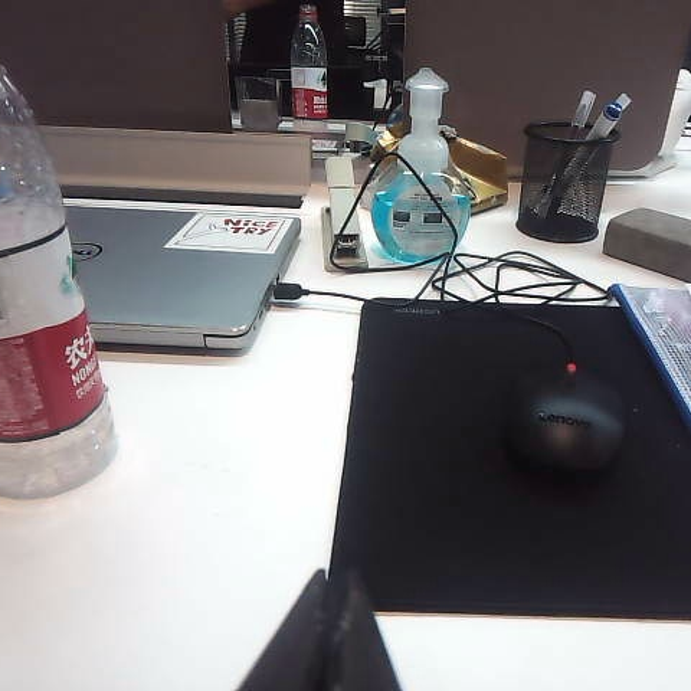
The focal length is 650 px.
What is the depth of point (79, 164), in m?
0.78
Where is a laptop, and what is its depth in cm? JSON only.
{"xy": [169, 279], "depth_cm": 48.6}
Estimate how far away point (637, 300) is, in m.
0.49
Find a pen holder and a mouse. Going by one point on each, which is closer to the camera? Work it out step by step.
Pen holder: at (566, 169), depth ~ 62.5 cm
Mouse: at (566, 416), depth ~ 33.4 cm
Depths: 33.4 < 62.5
Answer: mouse
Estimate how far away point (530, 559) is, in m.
0.29
